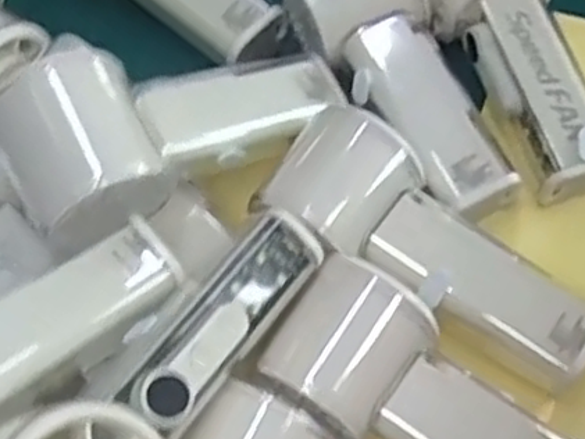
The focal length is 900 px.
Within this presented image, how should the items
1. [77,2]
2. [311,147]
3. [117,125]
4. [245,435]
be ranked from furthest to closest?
1. [77,2]
2. [311,147]
3. [117,125]
4. [245,435]

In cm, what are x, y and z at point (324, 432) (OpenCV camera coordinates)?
(1.2, 7.7, 32.4)

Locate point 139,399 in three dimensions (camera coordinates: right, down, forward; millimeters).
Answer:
(-50, 59, 300)

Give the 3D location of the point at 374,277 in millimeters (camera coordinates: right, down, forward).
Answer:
(31, 22, 339)

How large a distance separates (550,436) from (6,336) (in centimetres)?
20.4

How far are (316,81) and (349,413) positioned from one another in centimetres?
16.3

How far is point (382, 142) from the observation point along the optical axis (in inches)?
14.97

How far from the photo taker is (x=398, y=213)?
0.377 metres

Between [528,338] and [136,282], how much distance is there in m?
0.155

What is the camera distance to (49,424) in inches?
10.95

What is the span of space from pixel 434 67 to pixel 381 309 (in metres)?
0.135

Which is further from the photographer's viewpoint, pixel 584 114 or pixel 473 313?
pixel 584 114

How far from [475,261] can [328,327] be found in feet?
0.236

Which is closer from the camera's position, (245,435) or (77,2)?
(245,435)

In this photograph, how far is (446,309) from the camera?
363 millimetres

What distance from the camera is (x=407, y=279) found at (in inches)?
14.50

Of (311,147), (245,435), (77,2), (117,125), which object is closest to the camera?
(245,435)

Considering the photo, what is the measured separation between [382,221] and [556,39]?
0.421ft

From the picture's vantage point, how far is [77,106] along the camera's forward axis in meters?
0.351

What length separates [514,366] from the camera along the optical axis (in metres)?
0.363

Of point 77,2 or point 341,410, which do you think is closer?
point 341,410

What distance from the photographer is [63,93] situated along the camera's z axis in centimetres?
35.1

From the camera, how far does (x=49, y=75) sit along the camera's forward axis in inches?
13.88
